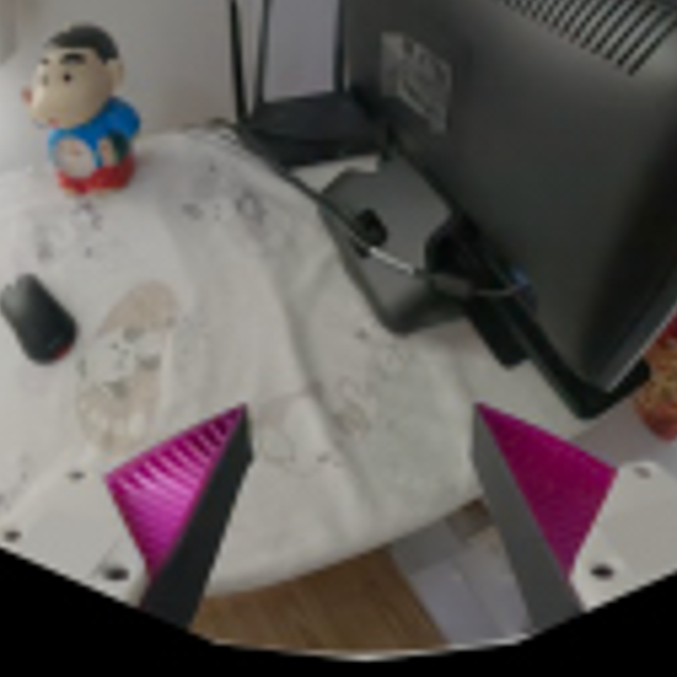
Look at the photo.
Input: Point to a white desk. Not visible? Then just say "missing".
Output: column 276, row 362
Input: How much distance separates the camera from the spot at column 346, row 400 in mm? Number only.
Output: 440
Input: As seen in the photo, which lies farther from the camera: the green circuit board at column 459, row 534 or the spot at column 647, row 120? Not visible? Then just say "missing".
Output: missing
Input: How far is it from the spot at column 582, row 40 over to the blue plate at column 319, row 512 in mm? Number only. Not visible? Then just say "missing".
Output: missing
